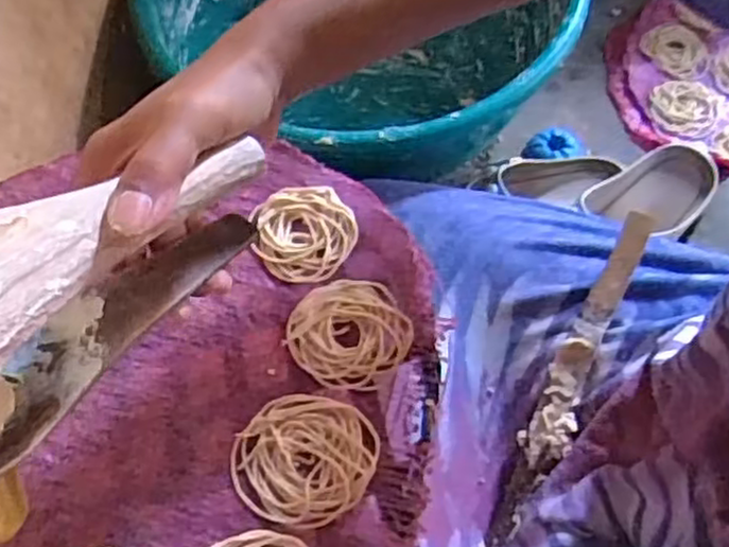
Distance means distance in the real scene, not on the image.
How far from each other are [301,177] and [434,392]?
0.172m

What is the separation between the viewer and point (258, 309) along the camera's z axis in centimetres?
48.5

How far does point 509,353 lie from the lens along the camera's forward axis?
22.35 inches

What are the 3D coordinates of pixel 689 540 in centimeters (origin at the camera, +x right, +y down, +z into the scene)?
(17.0, 14.0, 41.8)

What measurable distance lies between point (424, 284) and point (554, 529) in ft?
0.603

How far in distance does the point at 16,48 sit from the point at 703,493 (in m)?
0.576

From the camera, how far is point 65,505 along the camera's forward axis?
1.407 ft

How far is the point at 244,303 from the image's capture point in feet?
1.596

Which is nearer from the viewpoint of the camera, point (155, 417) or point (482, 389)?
point (155, 417)

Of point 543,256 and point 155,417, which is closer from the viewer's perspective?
point 155,417

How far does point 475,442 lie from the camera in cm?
56.3

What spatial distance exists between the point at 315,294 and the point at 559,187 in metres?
0.392

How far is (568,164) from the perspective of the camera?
0.782m

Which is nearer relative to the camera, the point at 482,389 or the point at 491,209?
the point at 482,389

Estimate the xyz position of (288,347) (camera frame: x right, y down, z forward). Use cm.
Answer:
(-4.6, 4.4, 46.9)

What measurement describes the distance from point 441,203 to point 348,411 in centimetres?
25.5

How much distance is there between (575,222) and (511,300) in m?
0.091

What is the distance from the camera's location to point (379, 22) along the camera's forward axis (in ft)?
1.273

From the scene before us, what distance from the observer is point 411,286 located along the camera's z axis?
47.6cm

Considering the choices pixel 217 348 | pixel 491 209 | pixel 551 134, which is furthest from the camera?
pixel 551 134

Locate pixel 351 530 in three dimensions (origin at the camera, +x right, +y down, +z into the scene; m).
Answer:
(-0.007, 0.135, 0.414)

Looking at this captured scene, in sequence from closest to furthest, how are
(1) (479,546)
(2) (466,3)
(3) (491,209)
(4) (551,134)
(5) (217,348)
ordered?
(2) (466,3) < (5) (217,348) < (1) (479,546) < (3) (491,209) < (4) (551,134)

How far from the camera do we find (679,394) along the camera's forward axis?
43.1 cm
